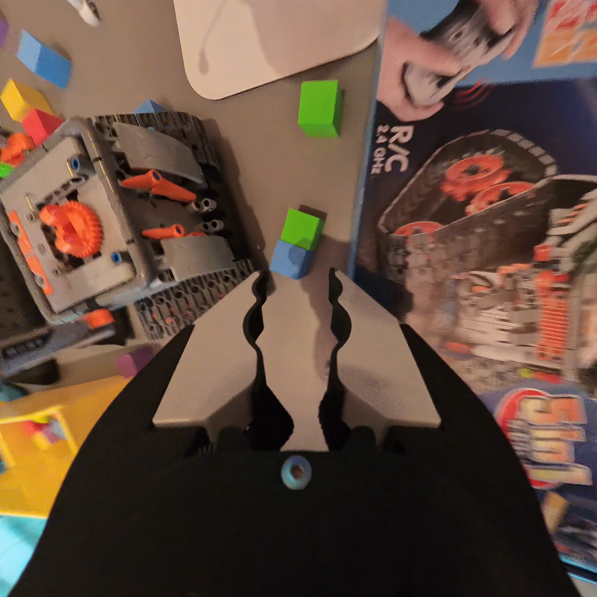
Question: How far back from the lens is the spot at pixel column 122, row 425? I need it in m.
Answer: 0.061 m.

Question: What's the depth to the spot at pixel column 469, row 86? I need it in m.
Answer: 0.117 m.

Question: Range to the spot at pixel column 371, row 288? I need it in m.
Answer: 0.148 m.

